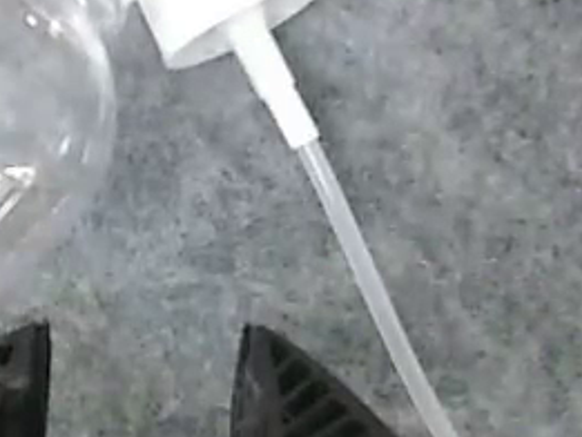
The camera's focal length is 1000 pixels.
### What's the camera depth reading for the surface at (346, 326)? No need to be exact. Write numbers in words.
one hundred forty-six millimetres

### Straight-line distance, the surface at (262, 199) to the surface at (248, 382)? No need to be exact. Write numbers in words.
thirty-two millimetres

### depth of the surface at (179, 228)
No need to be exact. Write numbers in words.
one hundred forty-one millimetres

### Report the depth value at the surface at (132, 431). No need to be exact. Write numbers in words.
one hundred thirty-seven millimetres

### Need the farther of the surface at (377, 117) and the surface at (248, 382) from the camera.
the surface at (377, 117)

